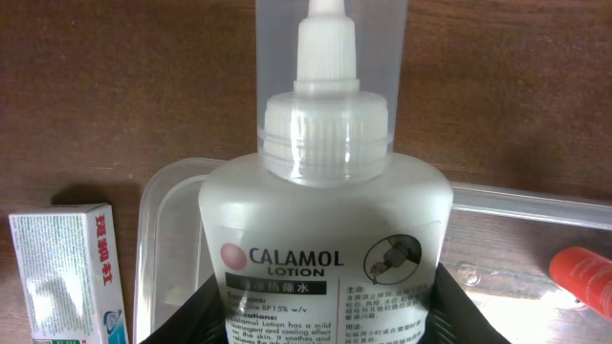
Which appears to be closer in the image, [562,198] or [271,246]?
[271,246]

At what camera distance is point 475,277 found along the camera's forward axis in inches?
7.78

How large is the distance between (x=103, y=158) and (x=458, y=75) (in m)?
0.23

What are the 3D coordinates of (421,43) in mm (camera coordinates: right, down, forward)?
(69, -75, 181)

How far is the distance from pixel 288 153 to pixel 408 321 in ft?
0.15

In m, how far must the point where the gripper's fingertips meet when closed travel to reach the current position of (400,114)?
0.13

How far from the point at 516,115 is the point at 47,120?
0.30 metres

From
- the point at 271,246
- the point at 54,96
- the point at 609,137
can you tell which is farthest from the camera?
the point at 54,96

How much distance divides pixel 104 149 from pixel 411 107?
0.20 metres

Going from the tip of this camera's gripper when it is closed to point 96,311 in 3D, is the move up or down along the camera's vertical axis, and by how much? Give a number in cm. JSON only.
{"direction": "down", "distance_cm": 5.6}

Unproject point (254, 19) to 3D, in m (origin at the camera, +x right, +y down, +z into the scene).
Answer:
(-0.029, -0.092, 0.188)

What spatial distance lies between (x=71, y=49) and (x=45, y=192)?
0.10 m

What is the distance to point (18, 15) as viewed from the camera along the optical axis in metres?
0.20

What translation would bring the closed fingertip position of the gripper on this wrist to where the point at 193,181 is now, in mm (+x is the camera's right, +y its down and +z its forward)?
(-72, -28, 110)

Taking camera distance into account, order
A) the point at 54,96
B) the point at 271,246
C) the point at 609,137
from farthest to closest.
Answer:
the point at 54,96, the point at 609,137, the point at 271,246

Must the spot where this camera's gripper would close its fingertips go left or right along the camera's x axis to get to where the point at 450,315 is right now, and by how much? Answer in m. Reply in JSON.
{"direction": "right", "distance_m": 0.030}

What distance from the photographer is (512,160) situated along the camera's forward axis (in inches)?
7.32

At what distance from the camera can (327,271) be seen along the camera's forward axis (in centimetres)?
6.6

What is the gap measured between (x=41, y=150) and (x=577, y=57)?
13.51 inches

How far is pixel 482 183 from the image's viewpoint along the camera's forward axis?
0.19m

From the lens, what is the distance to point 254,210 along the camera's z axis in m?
0.07

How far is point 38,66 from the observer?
0.672ft

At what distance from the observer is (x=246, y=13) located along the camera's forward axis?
7.41 inches

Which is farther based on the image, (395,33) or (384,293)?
(395,33)

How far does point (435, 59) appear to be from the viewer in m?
0.18

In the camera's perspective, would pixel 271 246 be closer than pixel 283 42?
Yes

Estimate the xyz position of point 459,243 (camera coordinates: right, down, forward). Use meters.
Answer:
(0.099, 0.046, 0.196)
